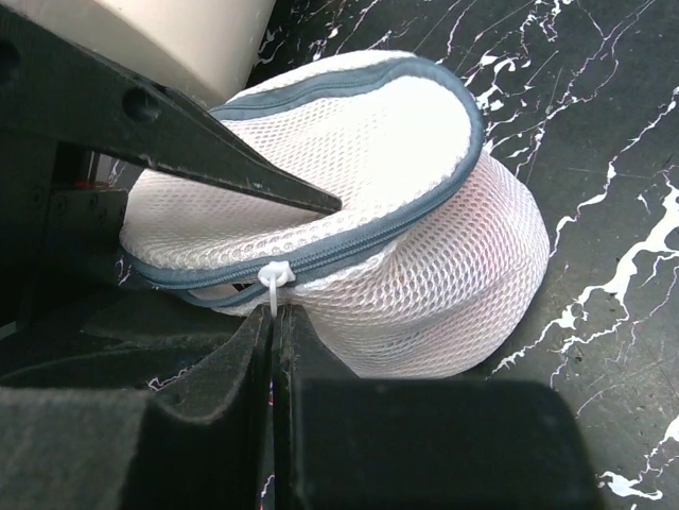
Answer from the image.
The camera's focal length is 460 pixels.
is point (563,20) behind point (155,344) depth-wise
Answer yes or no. yes
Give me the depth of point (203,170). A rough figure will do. 12cm
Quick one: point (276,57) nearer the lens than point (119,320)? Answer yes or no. no
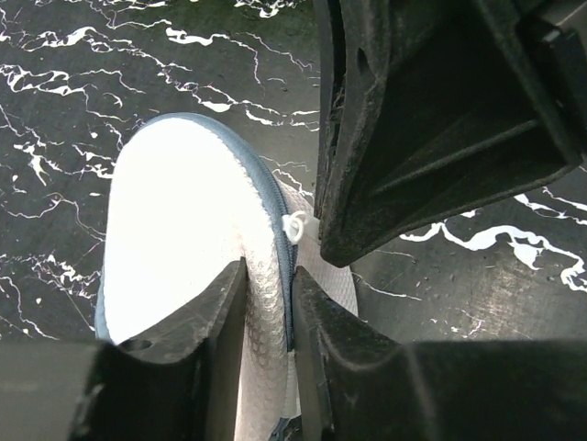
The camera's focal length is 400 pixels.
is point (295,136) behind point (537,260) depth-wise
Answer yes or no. yes
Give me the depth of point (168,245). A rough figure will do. 18cm
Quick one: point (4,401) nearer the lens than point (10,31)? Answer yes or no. yes
